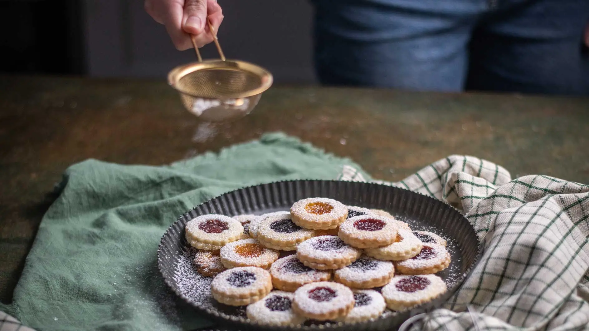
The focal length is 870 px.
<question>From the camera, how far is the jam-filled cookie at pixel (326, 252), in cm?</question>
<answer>Somewhere near 70.4 cm.</answer>
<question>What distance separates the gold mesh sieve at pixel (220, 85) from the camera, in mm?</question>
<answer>883 mm from the camera.</answer>
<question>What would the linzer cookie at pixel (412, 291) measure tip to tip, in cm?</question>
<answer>Estimated 4.9 cm.</answer>
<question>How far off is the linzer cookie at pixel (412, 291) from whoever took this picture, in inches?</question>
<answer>The camera is 26.8 in from the linzer cookie at pixel (412, 291).</answer>
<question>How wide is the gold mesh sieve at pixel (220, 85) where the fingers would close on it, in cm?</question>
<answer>The gold mesh sieve at pixel (220, 85): about 9.9 cm.</answer>
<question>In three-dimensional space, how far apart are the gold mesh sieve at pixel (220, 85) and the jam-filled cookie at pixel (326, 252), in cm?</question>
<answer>Straight line: 25.6 cm.</answer>
